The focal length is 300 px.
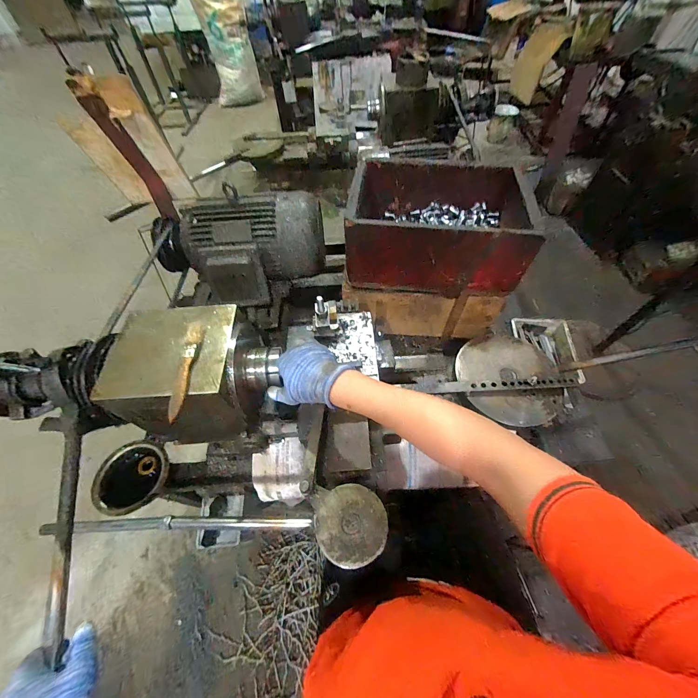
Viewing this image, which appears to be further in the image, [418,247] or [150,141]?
[150,141]

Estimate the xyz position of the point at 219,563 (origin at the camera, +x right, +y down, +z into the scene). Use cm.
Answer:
(-48.6, 80.5, 113.4)

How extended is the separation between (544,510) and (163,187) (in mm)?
1026

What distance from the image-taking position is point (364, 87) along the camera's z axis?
225.0 cm

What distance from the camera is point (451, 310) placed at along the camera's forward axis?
692 millimetres

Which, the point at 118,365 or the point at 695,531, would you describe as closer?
the point at 118,365

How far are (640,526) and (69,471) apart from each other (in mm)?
648

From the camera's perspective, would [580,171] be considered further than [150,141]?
Yes

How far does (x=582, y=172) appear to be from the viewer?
2139 mm

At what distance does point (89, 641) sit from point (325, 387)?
0.384 meters

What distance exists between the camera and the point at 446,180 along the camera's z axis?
2.274 feet

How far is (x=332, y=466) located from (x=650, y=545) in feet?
1.186

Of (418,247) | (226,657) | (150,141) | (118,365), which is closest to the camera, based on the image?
(118,365)

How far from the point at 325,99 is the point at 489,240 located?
8.002 feet

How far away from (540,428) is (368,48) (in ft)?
8.869

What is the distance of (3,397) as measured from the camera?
47.9 cm

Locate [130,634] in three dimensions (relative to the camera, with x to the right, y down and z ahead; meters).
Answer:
(-0.756, 0.984, 1.043)

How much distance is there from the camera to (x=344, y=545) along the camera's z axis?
0.407m

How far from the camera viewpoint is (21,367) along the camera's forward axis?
1.582 ft

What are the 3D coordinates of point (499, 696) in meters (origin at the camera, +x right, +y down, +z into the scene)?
(0.096, 0.221, 0.192)

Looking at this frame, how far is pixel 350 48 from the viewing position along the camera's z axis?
2.077 m

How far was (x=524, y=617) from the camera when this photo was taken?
0.458 m

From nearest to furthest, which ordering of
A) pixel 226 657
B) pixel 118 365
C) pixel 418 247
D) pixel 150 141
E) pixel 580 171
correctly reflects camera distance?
pixel 118 365 < pixel 418 247 < pixel 150 141 < pixel 226 657 < pixel 580 171
